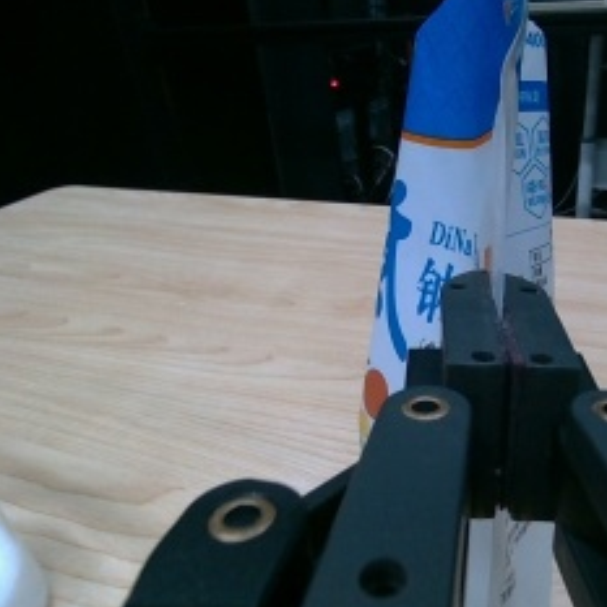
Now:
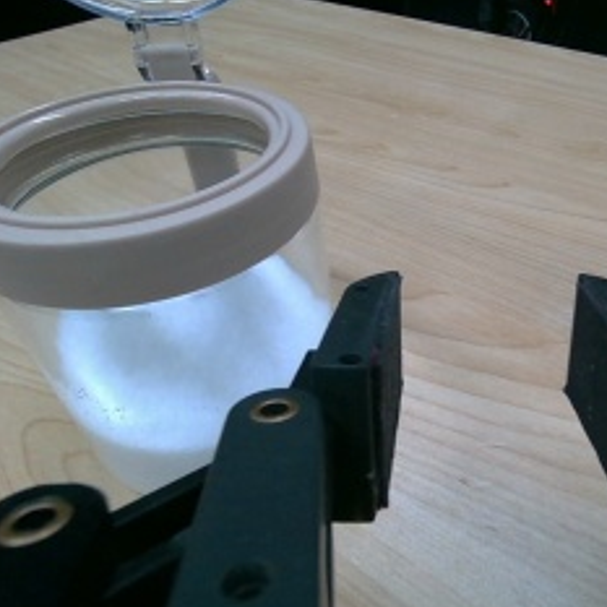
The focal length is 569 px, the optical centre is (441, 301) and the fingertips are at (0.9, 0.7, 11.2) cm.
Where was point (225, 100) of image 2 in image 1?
out of view
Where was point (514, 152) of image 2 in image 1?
[285, 321]
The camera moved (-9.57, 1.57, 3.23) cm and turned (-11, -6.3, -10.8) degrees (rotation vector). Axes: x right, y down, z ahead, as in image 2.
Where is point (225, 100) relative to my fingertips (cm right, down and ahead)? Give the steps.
Same point in image 1: out of view, so can't triangulate
Depth by eye ~ 15.1 cm
Right of the camera = (x - centre x) * depth / focal length = (225 - 441) * 15.1 / 569 = -5.7 cm
Down from the camera = (y - centre y) * depth / focal length = (100 - 301) * 15.1 / 569 = -5.3 cm
From the fingertips = (right, down, depth) - fingertips = (-5.7, -5.3, 15.1) - (0.9, 0.7, 11.2) = (-6.6, -6.0, 3.9) cm
If I closed now, would that point be between the fingertips? no
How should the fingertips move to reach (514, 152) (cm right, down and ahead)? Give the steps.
Same point in image 1: (285, 321)
Lens distortion: small
Without the rotation = (285, 321) rotated by (11, 6.3, 10.8) degrees = (358, 189)
Disparity in x = 358 - 514 = -156 px
Pixels from centre = 358 - 441 = -83 px
Depth = (focal length * move right - pixels from centre * move ahead) / disparity = (569 * (-9.57) - (-83) * 3.23) / (-156) = (-5445.33 - (-268.09)) / (-156) = -5177.24 / (-156) = 33.2 cm
Right of the camera = (x - centre x) * depth / focal length = (514 - 441) * 33.2 / 569 = 4.3 cm
Down from the camera = (y - centre y) * depth / focal length = (152 - 301) * 33.2 / 569 = -8.7 cm
From the fingertips = (right, down, depth) - fingertips = (4.3, -8.7, 33.2) - (0.9, 0.7, 11.2) = (3.4, -9.4, 22.0) cm
If I closed now, would that point be between the fingertips? no
